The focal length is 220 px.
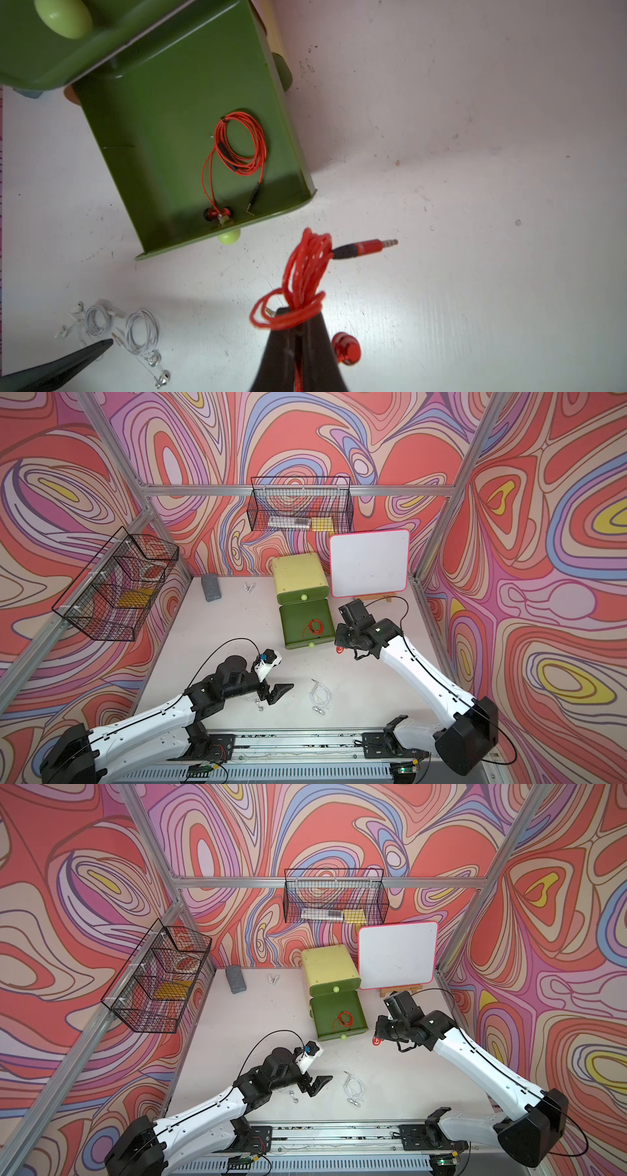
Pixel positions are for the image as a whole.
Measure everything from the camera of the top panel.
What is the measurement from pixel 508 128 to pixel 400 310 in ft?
0.708

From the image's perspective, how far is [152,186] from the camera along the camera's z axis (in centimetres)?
25.9

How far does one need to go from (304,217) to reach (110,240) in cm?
35.1

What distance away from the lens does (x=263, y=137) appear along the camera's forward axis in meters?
0.231

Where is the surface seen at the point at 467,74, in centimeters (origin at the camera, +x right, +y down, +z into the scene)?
(18.1, -12.4, 24.1)

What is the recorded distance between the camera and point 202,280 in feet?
1.069

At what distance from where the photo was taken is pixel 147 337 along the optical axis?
1.138 feet

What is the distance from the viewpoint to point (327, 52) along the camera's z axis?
0.285 metres

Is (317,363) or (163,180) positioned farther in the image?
(163,180)

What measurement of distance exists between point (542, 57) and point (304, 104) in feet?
0.827

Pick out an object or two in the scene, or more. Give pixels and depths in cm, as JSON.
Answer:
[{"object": "red earphones", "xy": [306, 268], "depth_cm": 8.6}, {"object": "open green drawer", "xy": [152, 135], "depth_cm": 25.6}]

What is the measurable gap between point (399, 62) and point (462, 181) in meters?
0.147

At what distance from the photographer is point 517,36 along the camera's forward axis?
230 millimetres

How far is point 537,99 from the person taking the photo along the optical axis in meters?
0.223

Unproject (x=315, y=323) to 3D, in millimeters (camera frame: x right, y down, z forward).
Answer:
(5, 44, 81)

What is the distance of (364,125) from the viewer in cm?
27.0

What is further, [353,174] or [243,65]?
[353,174]
